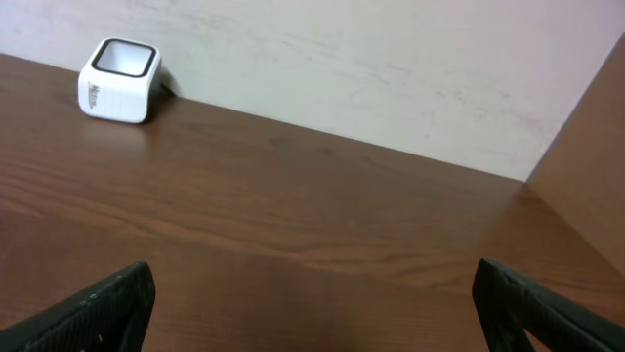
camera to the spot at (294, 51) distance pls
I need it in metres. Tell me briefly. From the viewpoint of this photo, the spot at (294, 51) is 0.539 metres away.
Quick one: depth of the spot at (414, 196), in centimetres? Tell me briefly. Along the camera's viewing axis, the spot at (414, 196) is 50.2 centimetres out.
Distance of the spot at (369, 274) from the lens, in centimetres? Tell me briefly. The spot at (369, 274) sits 33.6 centimetres from the camera.
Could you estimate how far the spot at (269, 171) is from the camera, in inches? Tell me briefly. The spot at (269, 171) appears at a camera distance of 17.7 inches.
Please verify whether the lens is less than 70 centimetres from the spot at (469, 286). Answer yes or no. Yes.
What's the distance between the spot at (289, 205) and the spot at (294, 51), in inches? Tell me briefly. The distance separating the spot at (289, 205) and the spot at (294, 51) is roughly 11.3 inches.
